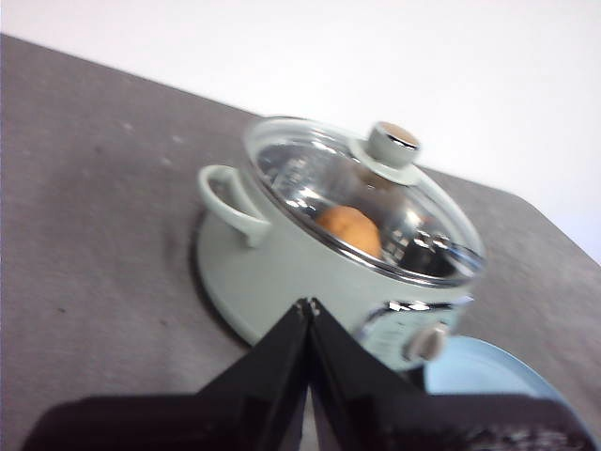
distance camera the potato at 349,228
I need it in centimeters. 37.4 centimeters
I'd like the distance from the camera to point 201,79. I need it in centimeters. 77.0 centimeters
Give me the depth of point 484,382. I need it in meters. 0.442 meters
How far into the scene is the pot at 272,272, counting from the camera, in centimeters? 30.4 centimeters
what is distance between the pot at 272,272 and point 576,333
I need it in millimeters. 562 millimeters
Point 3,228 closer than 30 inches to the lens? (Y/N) Y
